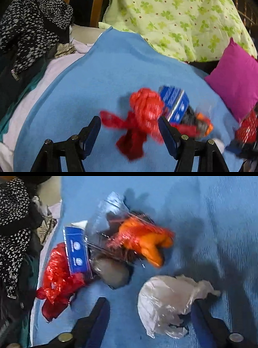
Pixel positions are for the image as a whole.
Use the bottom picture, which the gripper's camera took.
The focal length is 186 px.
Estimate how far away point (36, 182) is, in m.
0.981
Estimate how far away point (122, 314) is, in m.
0.224
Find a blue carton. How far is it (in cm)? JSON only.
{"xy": [75, 250], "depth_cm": 25.2}
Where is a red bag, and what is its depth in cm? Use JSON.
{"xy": [58, 277], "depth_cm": 27.1}
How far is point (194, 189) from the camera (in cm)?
21.5
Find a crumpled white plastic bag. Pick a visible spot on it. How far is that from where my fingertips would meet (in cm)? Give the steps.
Where the fingertips would meet: pixel (150, 302), depth ≈ 12.9 cm
Crumpled white plastic bag: pixel (166, 305), depth ≈ 14.2 cm
Ahead = object depth - fingertip depth = 14.2 - 12.9 = 1.3 cm
Right of the fingertips ≈ 1.3 cm
Down from the fingertips ≈ 0.6 cm
Straight-line distance = sqrt(ahead^2 + right^2 + down^2) = sqrt(1.3^2 + 1.3^2 + 0.6^2) = 1.9 cm
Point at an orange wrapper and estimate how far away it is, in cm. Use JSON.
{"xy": [145, 238], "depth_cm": 18.4}
